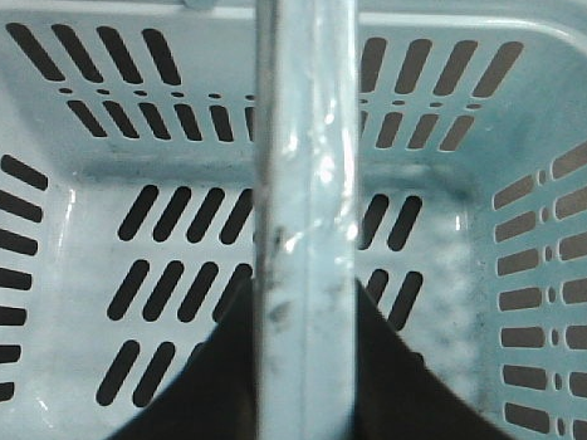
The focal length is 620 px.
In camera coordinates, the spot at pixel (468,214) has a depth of 32.7 cm.
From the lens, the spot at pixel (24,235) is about 31.0 cm away.
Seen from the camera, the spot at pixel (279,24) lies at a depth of 8.7 cm.
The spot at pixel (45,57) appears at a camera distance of 24.4 cm.
